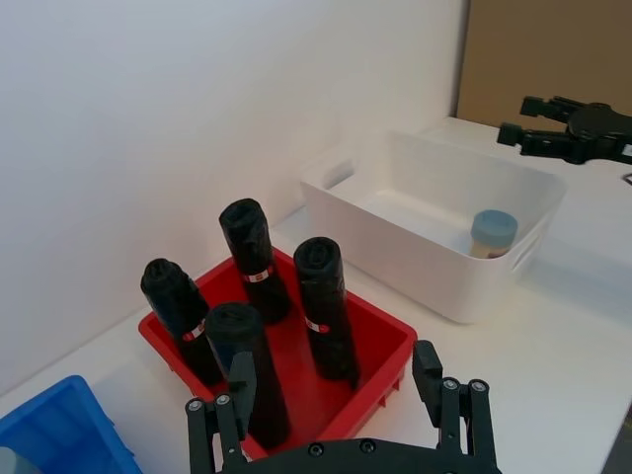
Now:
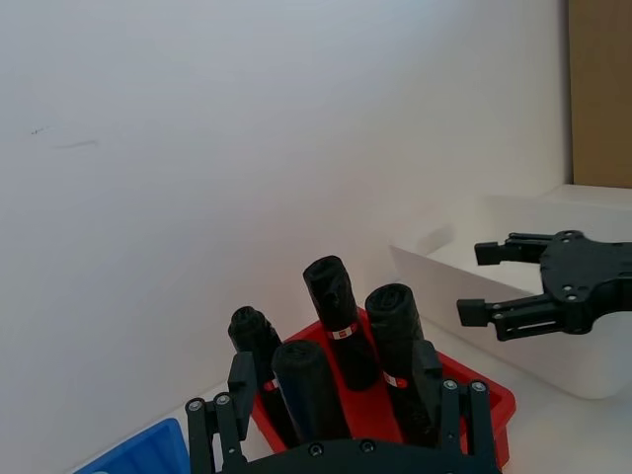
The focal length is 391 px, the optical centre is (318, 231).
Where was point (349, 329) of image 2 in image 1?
[265, 272]
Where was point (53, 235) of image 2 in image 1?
out of view
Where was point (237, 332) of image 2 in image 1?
[152, 289]
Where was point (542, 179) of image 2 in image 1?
[432, 111]
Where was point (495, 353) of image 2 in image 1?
[392, 285]
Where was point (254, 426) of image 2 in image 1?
[165, 365]
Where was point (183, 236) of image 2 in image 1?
[63, 169]
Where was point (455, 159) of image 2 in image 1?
[362, 87]
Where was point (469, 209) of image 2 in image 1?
[373, 143]
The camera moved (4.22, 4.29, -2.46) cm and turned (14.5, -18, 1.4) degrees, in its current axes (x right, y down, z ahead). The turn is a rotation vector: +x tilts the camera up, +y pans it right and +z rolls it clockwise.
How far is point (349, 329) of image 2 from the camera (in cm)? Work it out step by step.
Match in image 1: (265, 272)
Lens distortion: small
Corrected for the turn = (265, 272) rotated by (-14.5, 18, -1.4) degrees = (393, 378)
Parallax in y = 378 - 329 = 49 px
Pixels from centre = 378 - 231 = 147 px
Depth = (focal length · move down - pixels from centre · move ahead) / parallax = (391 · 4.29 - 147 · (-2.46)) / 49 = (1677.39 - (-361.62)) / 49 = 2039.01 / 49 = 41.6 cm
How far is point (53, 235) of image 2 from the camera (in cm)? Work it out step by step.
Match in image 1: out of view, so can't triangulate
Estimated depth ≈ 40.7 cm
